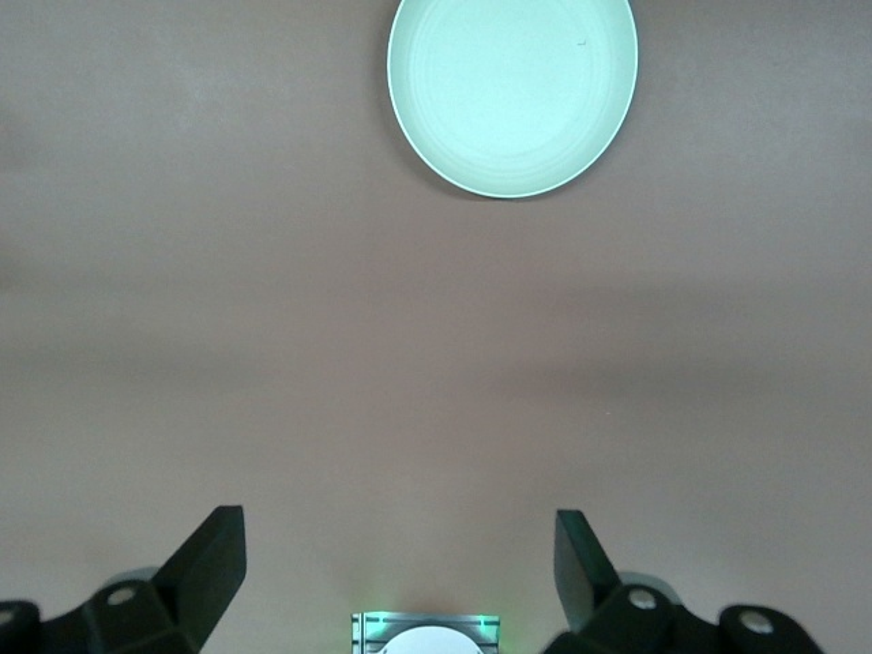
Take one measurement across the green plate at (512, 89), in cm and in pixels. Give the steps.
Real size ≈ 22.3 cm
Opposite edges: (391, 98), (630, 98)
Apparent size = 630 - 391 = 239 px
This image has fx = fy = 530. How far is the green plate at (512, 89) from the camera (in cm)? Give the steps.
Depth = focal length × real size / apparent size = 530 × 22.3 / 239 = 49.5 cm
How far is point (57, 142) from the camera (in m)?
0.51
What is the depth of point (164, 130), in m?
0.51
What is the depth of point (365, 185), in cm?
52.9
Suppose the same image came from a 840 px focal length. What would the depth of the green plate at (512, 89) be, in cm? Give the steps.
Depth = focal length × real size / apparent size = 840 × 22.3 / 239 = 78.4 cm
